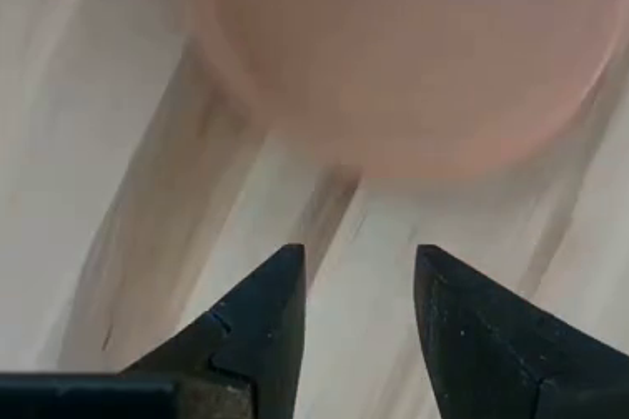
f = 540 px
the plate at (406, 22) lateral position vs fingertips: right 1 inch
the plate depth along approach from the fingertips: 6 inches
